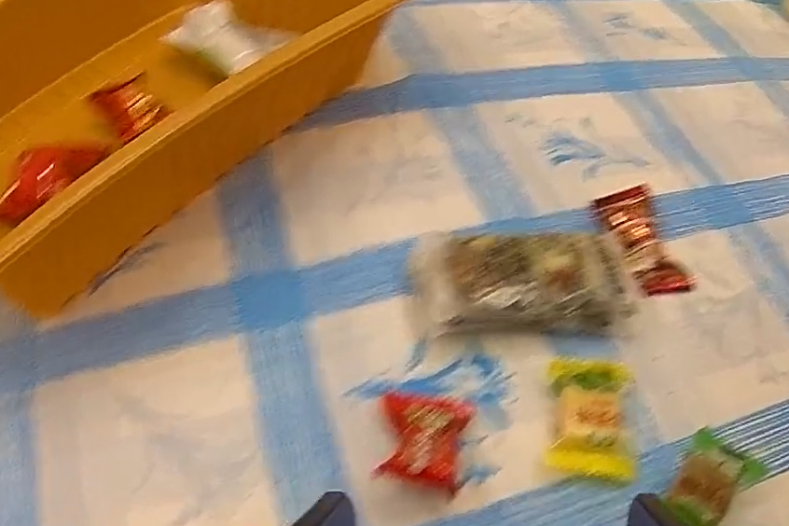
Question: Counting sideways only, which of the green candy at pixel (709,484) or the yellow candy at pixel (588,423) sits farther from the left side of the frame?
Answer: the green candy

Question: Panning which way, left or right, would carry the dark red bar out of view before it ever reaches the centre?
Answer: left

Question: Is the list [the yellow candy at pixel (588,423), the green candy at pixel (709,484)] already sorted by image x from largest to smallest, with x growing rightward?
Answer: no

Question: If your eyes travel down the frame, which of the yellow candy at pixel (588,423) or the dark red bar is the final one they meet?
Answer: the yellow candy

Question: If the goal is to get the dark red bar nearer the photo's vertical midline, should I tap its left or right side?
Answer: right

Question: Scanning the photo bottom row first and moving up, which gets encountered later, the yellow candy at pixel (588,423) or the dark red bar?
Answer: the dark red bar

